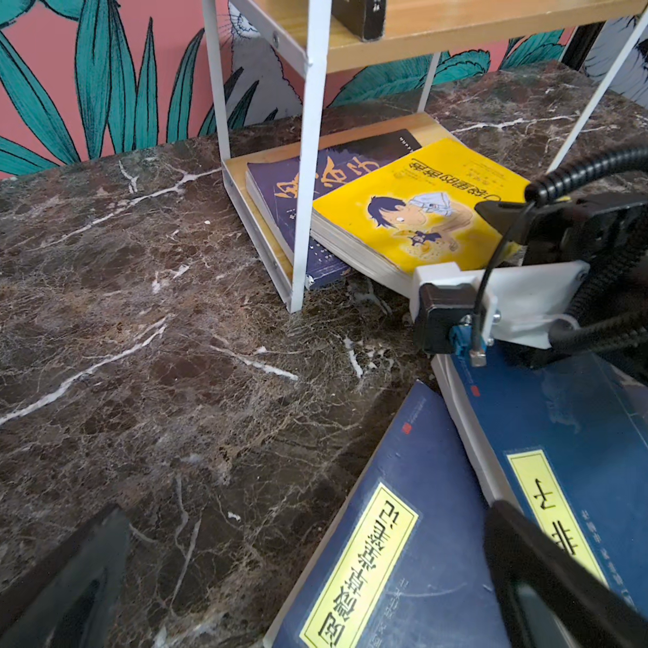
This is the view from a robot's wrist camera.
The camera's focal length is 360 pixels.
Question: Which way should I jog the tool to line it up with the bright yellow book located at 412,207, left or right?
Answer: Right, as far as I can tell.

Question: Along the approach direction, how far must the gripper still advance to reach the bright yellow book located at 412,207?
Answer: That'd be 273 millimeters.

